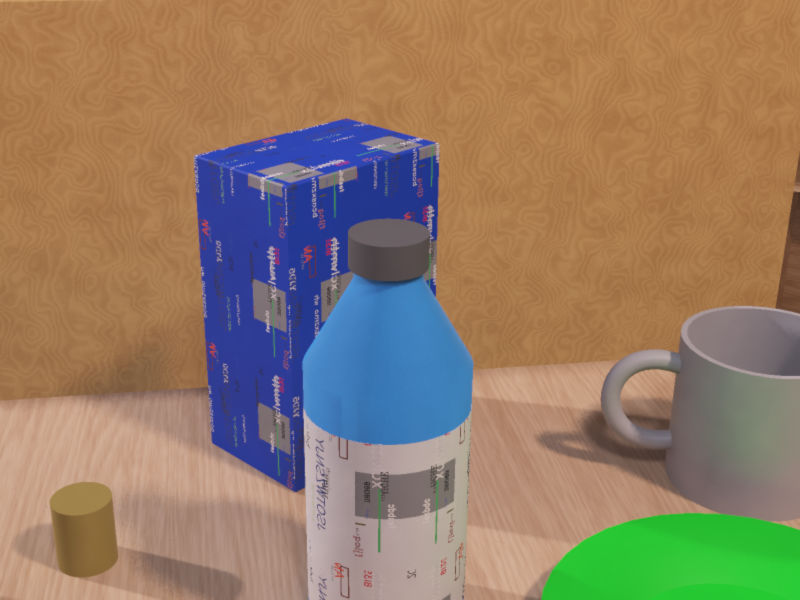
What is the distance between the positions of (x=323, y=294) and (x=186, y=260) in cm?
26.4

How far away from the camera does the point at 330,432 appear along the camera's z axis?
426 mm

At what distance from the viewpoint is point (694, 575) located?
0.510m

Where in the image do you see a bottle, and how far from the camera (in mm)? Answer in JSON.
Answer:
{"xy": [387, 430], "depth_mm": 417}

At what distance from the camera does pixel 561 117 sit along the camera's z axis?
31.15 inches

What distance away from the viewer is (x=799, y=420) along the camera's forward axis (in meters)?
0.537

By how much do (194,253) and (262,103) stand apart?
11.4 centimetres

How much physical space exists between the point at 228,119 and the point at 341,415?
382 millimetres

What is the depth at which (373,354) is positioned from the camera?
0.415m

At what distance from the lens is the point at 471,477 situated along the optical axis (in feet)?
1.943

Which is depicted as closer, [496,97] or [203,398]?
[203,398]

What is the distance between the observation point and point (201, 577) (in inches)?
20.25

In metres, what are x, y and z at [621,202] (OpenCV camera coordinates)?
(0.158, -0.070, 0.824)

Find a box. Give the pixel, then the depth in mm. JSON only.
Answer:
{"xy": [291, 266], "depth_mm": 529}

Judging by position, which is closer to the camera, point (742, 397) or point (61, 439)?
point (742, 397)

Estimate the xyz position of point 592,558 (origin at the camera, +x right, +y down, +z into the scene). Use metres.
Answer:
(0.084, 0.113, 0.506)

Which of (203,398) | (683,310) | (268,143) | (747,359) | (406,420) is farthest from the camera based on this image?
(683,310)

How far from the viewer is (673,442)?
583 mm
